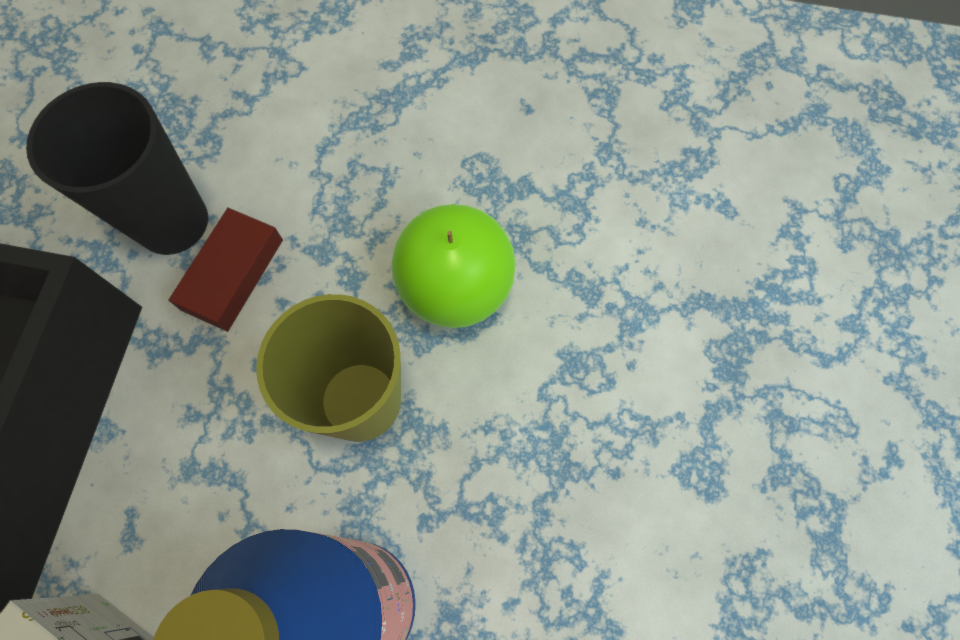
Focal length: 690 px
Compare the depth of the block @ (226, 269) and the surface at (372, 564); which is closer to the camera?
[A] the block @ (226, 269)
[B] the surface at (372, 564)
[B]
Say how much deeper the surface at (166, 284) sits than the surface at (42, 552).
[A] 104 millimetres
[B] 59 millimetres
[B]
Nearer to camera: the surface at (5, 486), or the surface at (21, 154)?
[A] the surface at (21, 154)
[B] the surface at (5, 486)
[B]
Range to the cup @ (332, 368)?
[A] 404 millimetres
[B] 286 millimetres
[A]
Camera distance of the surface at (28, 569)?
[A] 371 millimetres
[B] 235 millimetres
[A]
